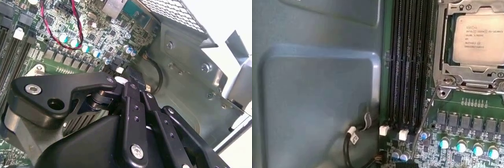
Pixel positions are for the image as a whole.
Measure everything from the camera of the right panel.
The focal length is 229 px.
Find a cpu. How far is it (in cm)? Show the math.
Location: (482, 31)
Edge pixels: (481, 65), (484, 15)
Apparent size = √((484 - 481)² + (65 - 15)²) = 50 px
Actual size ≈ 3.9 cm
Depth = focal length × actual size / apparent size = 229 × 3.9 / 50 = 17.9 cm
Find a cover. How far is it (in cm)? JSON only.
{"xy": [480, 79], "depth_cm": 18.5}
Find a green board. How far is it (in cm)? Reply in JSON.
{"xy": [475, 150], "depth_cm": 19.3}
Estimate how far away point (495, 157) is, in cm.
18.8
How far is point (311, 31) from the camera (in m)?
0.141
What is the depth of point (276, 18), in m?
0.117
